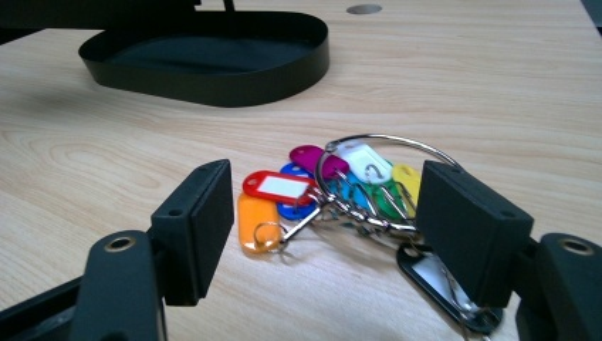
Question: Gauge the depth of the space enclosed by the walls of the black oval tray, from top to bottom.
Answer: about 3 centimetres

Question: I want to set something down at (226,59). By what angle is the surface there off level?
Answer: about 0°

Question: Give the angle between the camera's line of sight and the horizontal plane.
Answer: about 42°

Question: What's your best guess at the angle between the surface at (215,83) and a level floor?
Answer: about 90°

